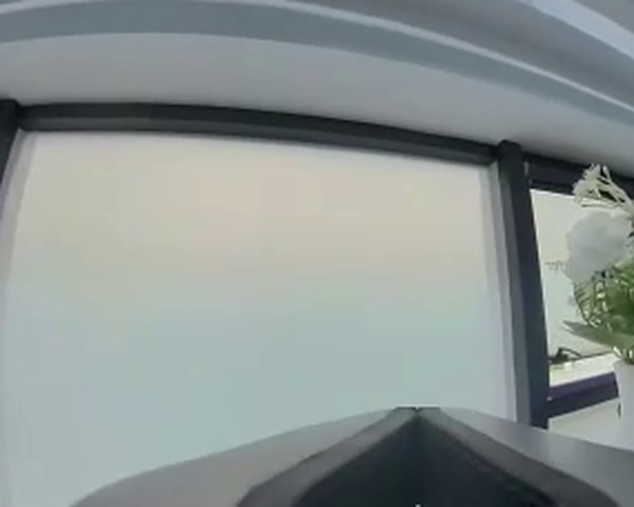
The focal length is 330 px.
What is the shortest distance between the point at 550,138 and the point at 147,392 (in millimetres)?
1426

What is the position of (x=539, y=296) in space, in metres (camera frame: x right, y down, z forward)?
(0.680, 0.142, 0.886)

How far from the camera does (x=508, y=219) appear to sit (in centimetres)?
96.2

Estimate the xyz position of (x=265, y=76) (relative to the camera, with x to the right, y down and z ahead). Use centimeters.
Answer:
(-14.3, -43.8, 80.4)

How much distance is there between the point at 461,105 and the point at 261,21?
1.860ft

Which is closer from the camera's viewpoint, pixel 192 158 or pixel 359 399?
pixel 359 399

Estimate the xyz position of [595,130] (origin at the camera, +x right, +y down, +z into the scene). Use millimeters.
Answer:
(891, -419, 819)

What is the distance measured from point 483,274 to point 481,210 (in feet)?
0.744

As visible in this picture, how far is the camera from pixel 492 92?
2.477 ft

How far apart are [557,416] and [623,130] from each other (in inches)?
40.27

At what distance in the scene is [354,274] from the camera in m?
0.943

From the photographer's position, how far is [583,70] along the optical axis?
0.825 m

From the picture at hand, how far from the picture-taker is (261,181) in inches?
38.47

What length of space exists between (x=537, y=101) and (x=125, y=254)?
1204 mm

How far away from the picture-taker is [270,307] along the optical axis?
2.962 ft

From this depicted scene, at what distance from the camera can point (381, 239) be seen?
0.975 meters

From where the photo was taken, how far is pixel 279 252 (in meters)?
0.937

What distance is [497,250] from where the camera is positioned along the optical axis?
3.290 ft

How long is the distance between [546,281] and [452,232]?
486 millimetres

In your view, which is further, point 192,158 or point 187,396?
point 192,158

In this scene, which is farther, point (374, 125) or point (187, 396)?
point (374, 125)
